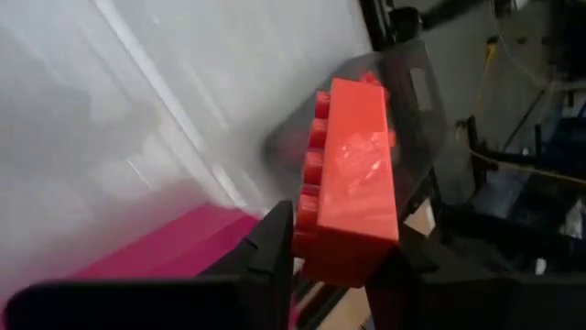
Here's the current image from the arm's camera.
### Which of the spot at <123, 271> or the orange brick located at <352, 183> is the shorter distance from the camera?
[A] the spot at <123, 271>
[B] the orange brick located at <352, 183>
B

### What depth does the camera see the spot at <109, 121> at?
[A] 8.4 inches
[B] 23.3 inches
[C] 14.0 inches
A

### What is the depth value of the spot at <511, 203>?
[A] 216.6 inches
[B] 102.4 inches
B

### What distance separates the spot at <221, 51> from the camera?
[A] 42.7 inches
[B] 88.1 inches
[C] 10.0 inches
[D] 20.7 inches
C

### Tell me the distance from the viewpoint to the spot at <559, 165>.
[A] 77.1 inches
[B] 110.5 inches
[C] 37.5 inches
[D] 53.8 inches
A

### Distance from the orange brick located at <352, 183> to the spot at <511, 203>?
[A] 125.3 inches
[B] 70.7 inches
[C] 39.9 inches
A

